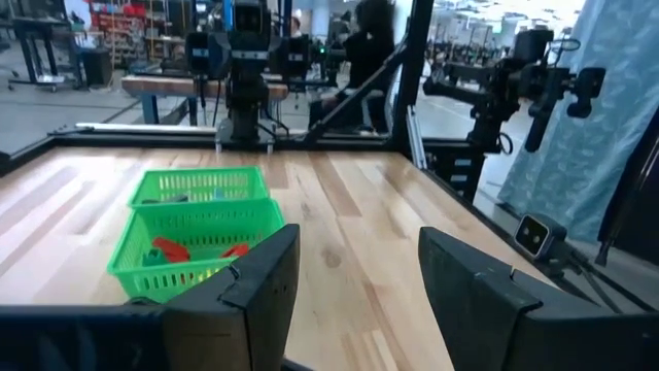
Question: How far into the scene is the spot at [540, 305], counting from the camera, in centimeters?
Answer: Its depth is about 5.9 cm.

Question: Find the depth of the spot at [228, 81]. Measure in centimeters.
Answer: The spot at [228, 81] sits about 67.7 cm away.

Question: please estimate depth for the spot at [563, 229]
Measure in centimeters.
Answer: I'd estimate 40.9 cm.

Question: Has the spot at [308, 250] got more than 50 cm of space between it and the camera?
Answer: No

